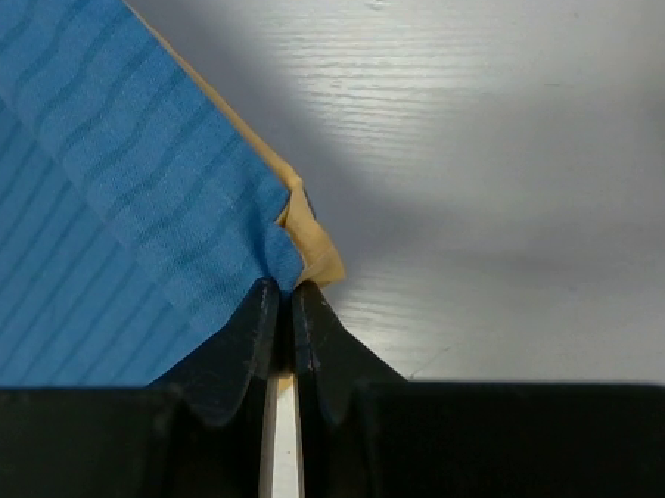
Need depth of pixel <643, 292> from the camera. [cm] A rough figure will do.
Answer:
Approximately 21 cm.
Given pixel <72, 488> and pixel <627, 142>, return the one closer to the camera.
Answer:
Pixel <72, 488>.
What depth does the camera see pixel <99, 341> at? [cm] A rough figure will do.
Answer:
Approximately 24 cm.
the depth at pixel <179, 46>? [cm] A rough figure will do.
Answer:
Approximately 22 cm.
